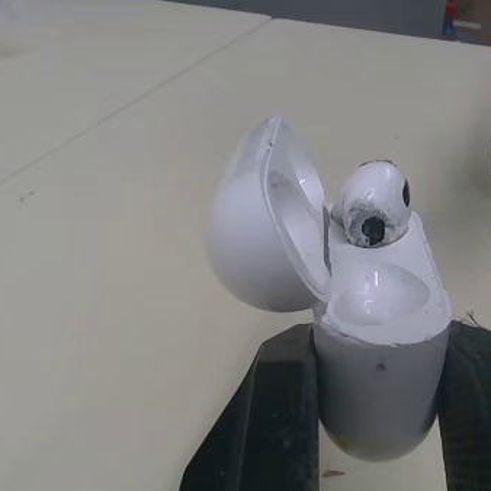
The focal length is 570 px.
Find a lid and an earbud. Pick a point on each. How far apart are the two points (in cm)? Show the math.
Lid: pixel (266, 238), depth ≈ 8.1 cm
Earbud: pixel (374, 202), depth ≈ 8.5 cm
Difference across the image ≈ 1.7 cm
Depth difference = 8.5 - 8.1 = 0.4 cm
Total distance = √(difference across the image² + depth difference²) = √(1.7² + 0.4²) = 1.7 cm
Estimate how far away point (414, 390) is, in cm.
8.1
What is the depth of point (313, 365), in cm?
7.8
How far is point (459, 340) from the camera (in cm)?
8.1
